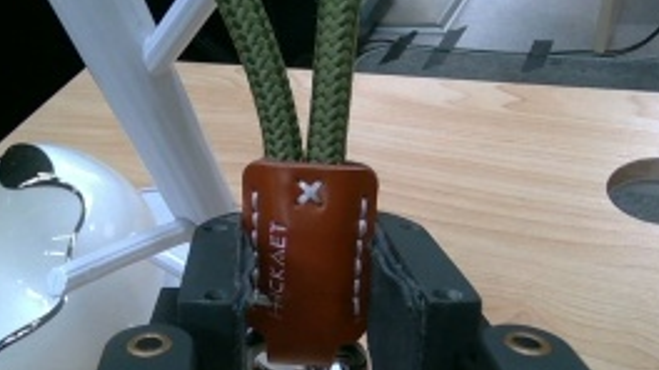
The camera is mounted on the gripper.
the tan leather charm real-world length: 1.3 in
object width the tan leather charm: 0.8 in
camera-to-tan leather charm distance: 3.4 in
